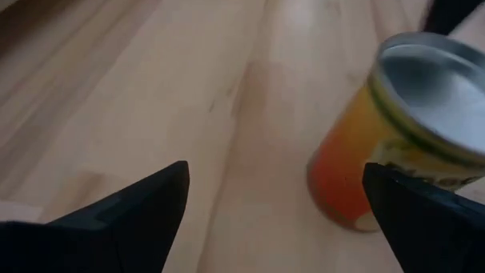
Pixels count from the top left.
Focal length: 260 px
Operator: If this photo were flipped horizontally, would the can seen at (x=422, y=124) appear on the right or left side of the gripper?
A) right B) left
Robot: B
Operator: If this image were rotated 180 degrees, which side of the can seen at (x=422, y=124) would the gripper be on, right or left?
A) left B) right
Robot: B
